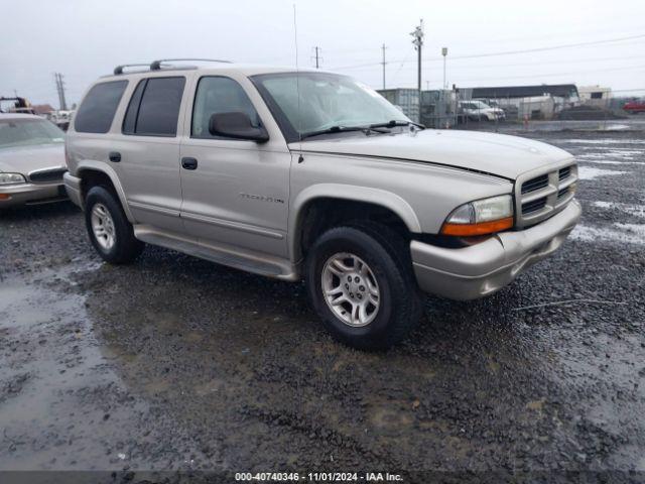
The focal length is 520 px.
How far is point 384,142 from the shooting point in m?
3.46

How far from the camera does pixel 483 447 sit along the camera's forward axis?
253 centimetres

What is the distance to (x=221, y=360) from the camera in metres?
3.45

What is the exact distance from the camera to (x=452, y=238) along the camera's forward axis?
2.99 m

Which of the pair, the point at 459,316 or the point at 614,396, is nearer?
the point at 614,396

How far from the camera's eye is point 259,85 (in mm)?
3961

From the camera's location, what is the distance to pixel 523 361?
3.29m

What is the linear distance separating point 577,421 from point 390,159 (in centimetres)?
178

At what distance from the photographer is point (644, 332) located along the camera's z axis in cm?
362

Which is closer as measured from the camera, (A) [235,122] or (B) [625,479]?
(B) [625,479]

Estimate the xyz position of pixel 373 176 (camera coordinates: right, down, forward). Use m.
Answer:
(0.31, -0.40, 3.20)

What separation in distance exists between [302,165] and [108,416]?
1930 mm

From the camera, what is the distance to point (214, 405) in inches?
116

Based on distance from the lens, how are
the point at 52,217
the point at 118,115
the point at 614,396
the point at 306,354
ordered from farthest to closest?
the point at 52,217 > the point at 118,115 > the point at 306,354 > the point at 614,396

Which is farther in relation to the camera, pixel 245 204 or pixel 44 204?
pixel 44 204

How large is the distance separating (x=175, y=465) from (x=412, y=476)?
3.69 feet

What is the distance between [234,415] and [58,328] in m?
2.05

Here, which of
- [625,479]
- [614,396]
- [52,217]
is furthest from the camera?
[52,217]

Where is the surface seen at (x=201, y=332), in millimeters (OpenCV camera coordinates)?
(-910, 676, 3889)

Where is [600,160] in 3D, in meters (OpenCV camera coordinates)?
(6.80, -1.99, 12.71)

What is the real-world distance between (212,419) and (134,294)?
2.23 meters

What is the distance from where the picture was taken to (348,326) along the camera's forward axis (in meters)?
3.49

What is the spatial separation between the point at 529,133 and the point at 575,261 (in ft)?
73.2
